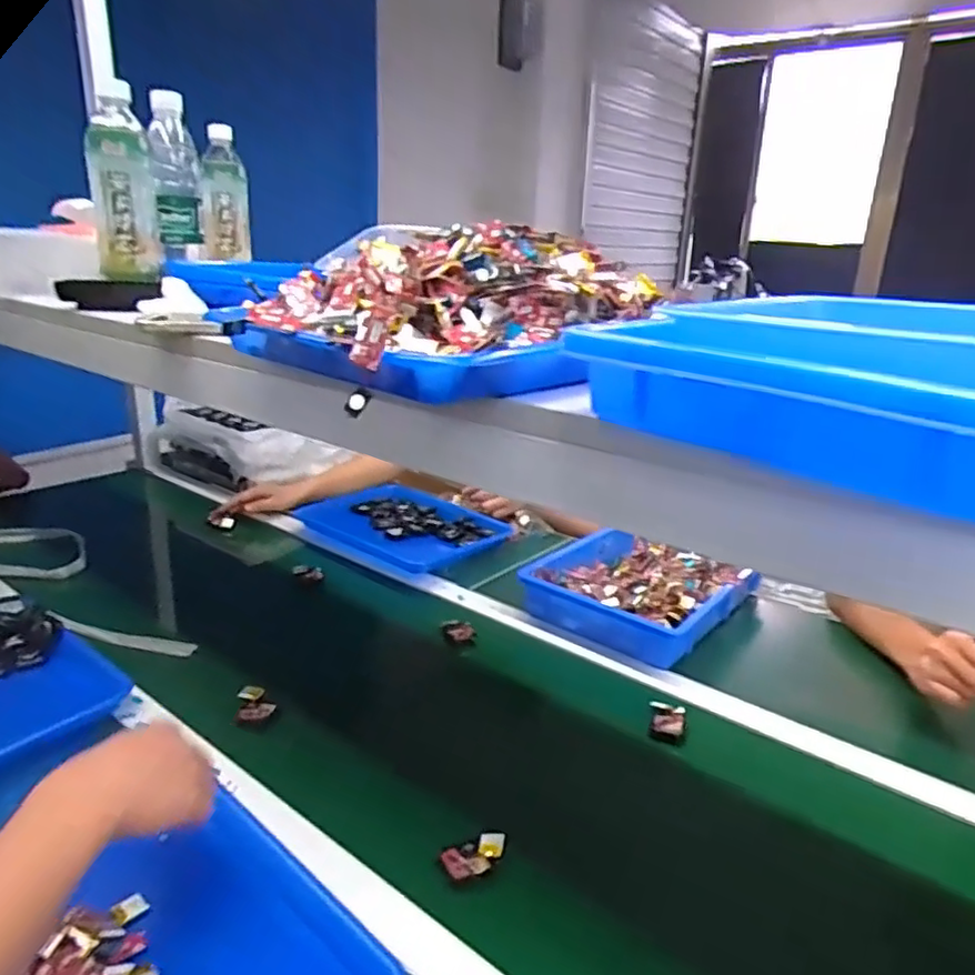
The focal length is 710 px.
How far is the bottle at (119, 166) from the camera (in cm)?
76.3
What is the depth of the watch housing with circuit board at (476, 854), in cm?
60.6
